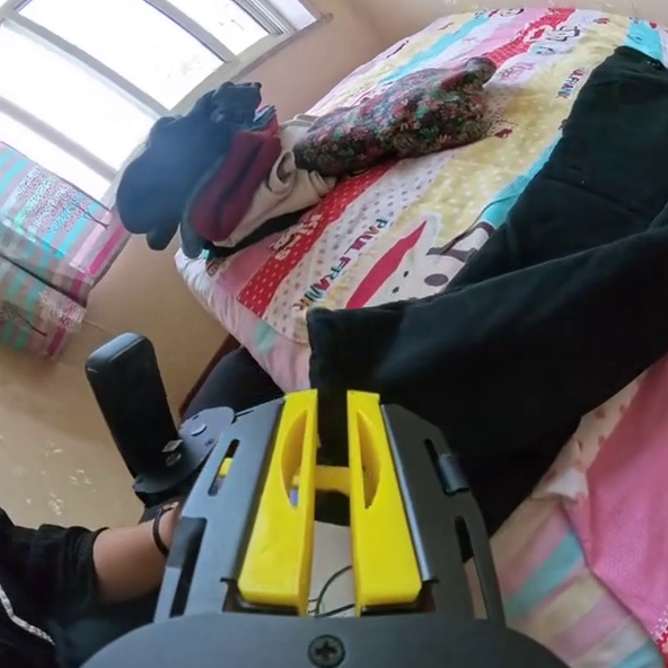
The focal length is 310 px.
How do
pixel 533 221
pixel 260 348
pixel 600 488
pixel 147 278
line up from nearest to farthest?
pixel 600 488
pixel 533 221
pixel 260 348
pixel 147 278

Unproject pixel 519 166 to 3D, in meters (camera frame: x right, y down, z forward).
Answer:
(0.267, -0.260, 0.398)

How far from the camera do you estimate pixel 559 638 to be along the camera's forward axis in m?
0.13

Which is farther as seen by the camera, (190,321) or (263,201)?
(190,321)

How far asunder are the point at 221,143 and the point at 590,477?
740 mm

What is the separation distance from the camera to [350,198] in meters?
0.59

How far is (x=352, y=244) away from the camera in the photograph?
49.3cm

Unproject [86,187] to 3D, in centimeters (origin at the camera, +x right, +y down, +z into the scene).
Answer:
(-126.6, -85.2, 130.4)

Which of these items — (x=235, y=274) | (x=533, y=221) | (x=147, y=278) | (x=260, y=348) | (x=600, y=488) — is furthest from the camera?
(x=147, y=278)

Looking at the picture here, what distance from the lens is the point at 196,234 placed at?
728 mm

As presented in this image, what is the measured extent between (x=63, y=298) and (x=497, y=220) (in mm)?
1456

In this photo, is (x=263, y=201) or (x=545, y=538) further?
(x=263, y=201)

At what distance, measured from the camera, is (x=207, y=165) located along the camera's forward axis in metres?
0.58

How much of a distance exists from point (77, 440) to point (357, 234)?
1.31 m

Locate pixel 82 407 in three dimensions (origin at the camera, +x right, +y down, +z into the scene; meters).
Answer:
(-1.206, 0.287, 1.199)

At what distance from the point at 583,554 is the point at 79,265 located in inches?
67.19

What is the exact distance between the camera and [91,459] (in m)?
0.95

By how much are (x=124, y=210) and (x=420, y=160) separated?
0.57 meters

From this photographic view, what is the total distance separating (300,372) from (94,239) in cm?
136.1

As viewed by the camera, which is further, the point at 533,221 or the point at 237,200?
the point at 237,200

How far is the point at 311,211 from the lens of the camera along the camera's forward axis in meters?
0.67

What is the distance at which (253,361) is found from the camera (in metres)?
0.58

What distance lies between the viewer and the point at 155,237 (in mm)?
668
